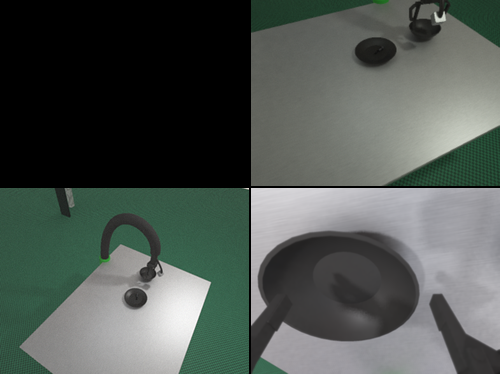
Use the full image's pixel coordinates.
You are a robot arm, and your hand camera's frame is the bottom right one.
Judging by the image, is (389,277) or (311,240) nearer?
(311,240)

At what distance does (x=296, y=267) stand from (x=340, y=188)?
71mm

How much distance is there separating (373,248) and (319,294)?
8.6 cm

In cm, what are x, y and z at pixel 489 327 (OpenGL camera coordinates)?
(17.8, -7.2, -22.0)

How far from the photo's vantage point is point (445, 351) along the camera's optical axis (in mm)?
273

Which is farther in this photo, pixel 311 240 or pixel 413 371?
pixel 413 371

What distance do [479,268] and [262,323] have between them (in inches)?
7.24

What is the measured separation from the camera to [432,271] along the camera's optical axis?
0.15 metres

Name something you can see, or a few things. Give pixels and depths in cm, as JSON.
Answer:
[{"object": "bowl", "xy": [340, 285], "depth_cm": 14.8}]

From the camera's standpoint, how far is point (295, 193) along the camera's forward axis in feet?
0.32

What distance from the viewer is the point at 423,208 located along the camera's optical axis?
107 millimetres

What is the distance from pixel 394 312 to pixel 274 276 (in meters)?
0.11

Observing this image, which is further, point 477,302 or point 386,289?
point 477,302

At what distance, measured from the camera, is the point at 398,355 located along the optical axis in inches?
10.87

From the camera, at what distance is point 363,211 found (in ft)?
0.35

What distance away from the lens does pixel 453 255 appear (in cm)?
13.4

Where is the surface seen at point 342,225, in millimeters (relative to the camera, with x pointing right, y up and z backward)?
(-26, 44, -112)

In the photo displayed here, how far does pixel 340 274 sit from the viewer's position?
139 mm
